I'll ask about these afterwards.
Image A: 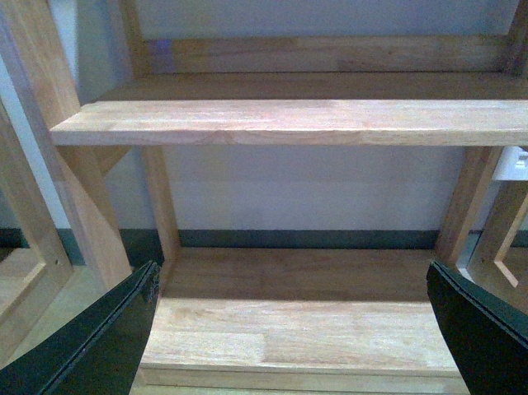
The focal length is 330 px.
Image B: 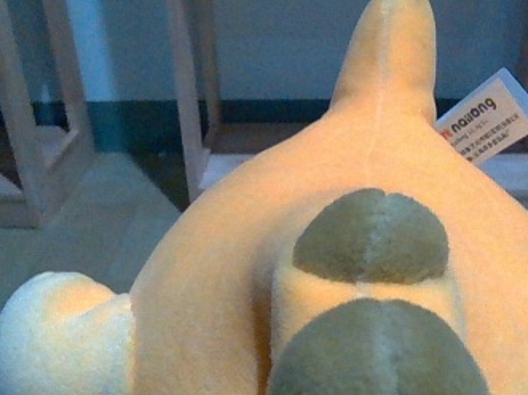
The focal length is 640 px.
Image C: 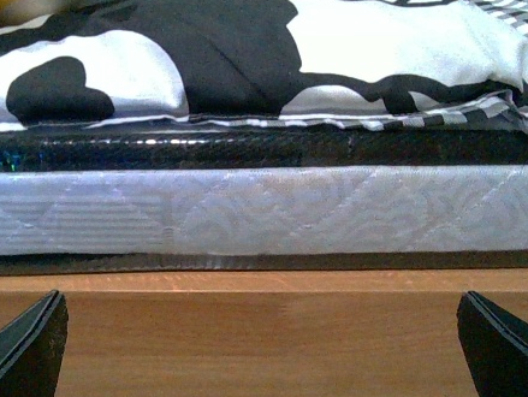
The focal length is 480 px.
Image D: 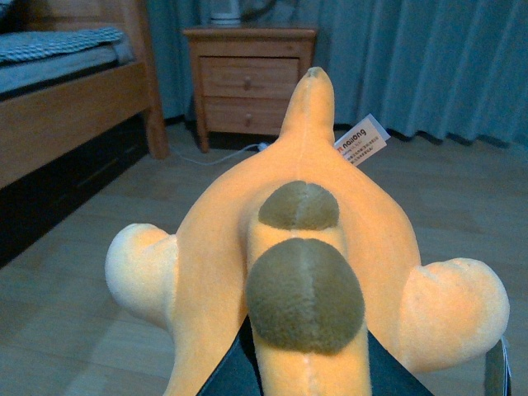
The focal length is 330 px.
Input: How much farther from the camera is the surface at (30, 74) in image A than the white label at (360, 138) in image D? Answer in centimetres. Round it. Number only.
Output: 11
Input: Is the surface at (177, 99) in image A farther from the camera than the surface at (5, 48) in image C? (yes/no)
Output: yes
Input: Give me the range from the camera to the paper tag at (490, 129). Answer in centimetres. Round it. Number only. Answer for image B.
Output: 21
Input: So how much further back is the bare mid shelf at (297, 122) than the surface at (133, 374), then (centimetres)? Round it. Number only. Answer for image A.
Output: 26
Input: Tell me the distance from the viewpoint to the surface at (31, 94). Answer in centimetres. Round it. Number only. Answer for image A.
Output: 33
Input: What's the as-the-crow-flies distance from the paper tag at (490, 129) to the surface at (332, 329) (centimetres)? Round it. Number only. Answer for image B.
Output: 16
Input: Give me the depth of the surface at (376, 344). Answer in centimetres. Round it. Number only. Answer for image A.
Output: 59
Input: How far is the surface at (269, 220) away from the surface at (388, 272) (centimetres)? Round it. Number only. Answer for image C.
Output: 7
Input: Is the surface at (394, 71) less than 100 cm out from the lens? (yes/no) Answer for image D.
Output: no
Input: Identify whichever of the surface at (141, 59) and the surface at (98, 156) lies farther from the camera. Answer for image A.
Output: surface at (141, 59)
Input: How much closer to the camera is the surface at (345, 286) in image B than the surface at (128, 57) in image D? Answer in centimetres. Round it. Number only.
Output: 116
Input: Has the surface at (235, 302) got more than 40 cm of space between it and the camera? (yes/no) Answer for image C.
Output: no
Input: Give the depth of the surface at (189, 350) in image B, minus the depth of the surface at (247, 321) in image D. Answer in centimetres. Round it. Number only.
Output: 5
